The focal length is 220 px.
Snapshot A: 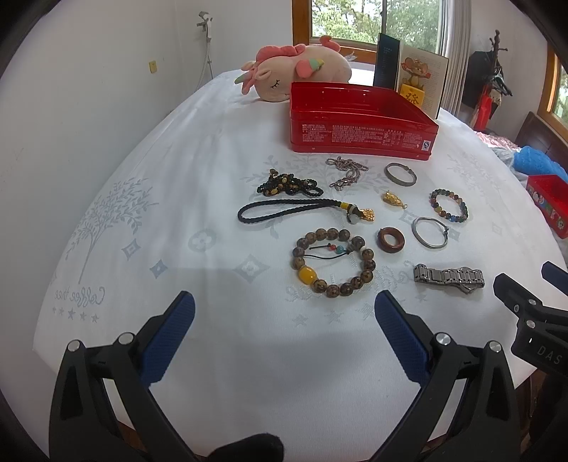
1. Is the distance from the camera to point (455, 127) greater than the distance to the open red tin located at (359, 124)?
yep
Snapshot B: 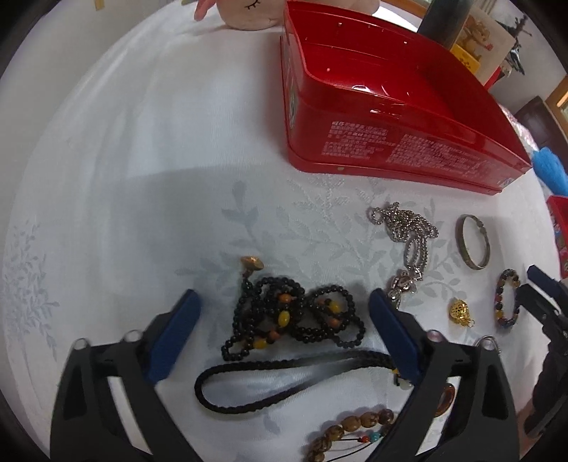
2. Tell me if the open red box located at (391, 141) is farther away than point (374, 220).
nope
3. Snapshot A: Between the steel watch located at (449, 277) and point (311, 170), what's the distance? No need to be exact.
22 cm
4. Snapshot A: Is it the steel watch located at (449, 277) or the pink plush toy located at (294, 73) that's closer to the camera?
the steel watch
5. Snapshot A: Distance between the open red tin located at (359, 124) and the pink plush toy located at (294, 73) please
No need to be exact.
29 cm
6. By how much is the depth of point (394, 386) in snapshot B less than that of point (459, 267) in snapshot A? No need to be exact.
8 cm
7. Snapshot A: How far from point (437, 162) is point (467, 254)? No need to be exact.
20 cm
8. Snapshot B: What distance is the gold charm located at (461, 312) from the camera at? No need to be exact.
11 cm
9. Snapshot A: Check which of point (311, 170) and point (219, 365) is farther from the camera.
point (311, 170)
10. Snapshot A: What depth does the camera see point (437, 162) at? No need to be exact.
31 cm
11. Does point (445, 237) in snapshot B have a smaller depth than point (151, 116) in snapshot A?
yep
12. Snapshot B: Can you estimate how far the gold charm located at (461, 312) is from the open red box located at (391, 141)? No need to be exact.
13 cm
